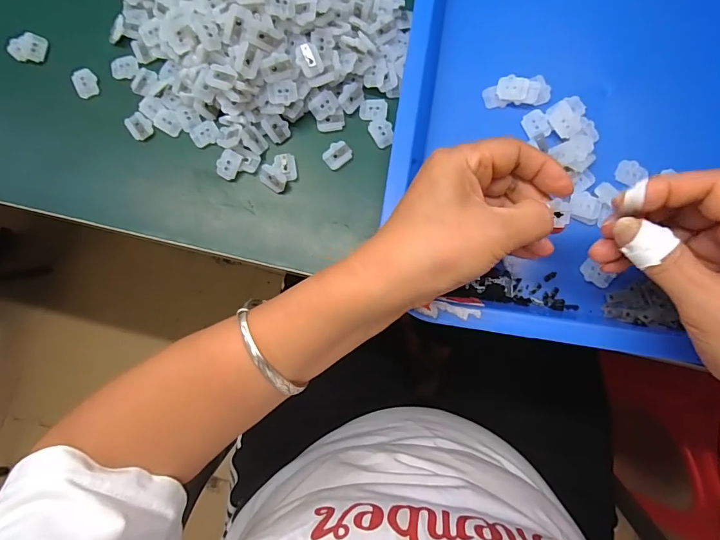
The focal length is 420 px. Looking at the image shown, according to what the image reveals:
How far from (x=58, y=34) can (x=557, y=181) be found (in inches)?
16.18

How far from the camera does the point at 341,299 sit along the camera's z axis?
222 millimetres

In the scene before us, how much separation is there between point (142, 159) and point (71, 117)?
0.252 ft

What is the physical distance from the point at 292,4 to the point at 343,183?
126 millimetres

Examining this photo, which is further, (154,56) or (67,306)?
(67,306)

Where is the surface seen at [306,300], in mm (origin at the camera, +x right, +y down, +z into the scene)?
(-29, 17, 225)

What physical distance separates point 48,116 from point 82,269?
3.111 feet

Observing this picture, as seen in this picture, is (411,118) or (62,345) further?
(62,345)

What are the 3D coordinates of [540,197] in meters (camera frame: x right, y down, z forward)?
(0.108, -0.044, 0.250)

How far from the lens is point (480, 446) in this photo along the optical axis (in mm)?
439

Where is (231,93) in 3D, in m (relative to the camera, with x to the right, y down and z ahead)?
(-0.093, -0.128, 0.302)

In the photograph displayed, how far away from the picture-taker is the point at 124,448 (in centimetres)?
23.5

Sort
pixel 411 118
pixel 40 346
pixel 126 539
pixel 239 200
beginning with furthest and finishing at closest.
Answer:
pixel 40 346 → pixel 239 200 → pixel 411 118 → pixel 126 539

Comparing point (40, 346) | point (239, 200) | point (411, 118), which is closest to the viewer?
point (411, 118)

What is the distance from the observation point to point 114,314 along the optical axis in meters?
1.258

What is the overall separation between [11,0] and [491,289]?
449 mm

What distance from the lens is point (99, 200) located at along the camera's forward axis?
0.329 m

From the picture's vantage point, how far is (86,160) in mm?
337

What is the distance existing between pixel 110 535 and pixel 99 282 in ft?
3.885

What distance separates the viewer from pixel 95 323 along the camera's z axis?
48.55 inches

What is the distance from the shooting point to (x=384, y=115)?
323 mm

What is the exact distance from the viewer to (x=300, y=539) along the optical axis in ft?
0.825
